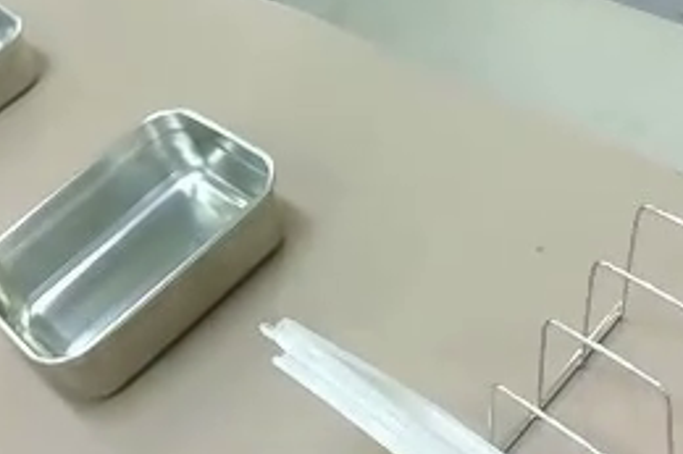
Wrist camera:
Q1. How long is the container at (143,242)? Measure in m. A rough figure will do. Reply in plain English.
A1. 0.19 meters or so.

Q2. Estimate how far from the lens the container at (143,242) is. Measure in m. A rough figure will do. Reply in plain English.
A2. I'd estimate 0.64 meters.

